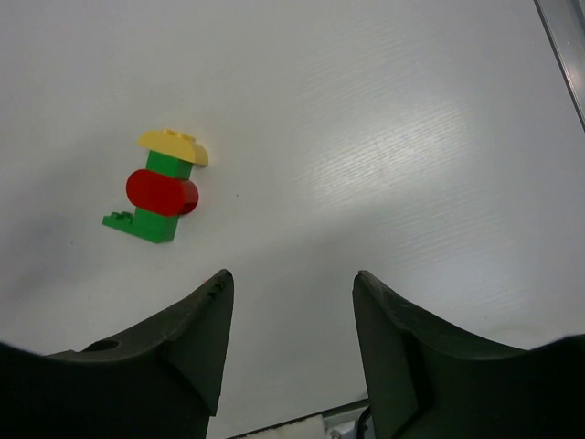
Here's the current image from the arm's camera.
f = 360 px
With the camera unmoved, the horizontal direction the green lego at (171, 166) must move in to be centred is right.
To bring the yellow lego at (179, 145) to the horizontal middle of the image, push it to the right.
